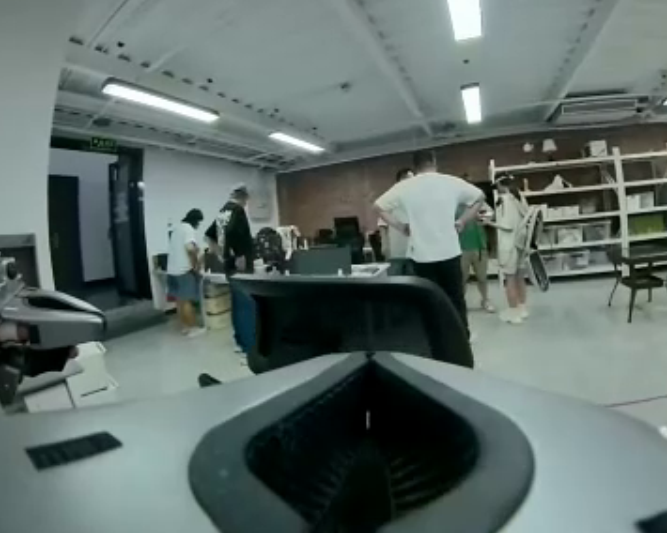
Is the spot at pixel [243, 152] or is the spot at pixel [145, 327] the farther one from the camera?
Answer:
The spot at pixel [243, 152]
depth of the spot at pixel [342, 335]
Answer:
~34 cm
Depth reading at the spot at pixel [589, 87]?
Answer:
~253 cm
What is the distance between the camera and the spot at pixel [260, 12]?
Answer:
~168 cm
